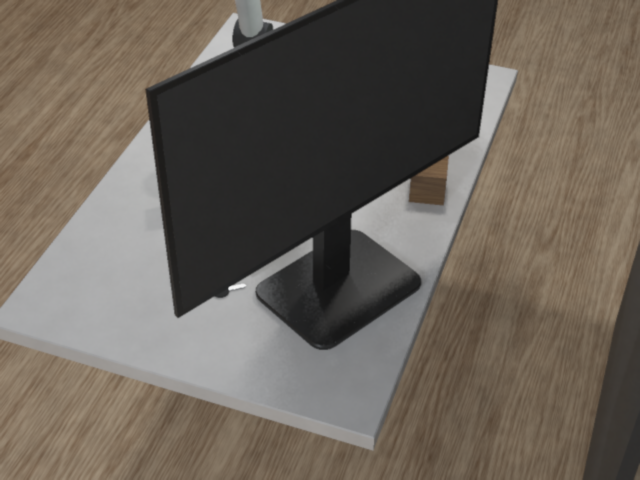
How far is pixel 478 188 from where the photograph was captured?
9.043 ft

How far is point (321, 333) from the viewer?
155.2 centimetres

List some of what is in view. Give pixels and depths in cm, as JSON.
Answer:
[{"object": "block", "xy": [430, 184], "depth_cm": 174.7}]

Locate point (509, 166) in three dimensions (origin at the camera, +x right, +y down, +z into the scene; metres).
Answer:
(0.506, -0.196, 2.823)

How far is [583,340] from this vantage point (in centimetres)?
237.8

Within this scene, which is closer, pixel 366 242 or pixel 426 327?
pixel 366 242

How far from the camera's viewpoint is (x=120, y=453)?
84.61 inches

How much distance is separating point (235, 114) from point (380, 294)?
0.469 meters

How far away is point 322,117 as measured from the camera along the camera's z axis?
1368mm

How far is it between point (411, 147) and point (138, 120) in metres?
1.559

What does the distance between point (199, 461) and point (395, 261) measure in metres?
0.726

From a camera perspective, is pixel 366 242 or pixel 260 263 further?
pixel 366 242

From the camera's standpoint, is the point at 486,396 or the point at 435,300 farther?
the point at 435,300

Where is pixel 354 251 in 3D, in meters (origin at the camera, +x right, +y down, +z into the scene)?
(0.055, 0.018, 1.678)

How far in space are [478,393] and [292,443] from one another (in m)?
0.417

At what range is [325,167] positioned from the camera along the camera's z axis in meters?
1.431

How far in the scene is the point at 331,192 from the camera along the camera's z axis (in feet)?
4.829

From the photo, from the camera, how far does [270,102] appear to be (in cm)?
128.2
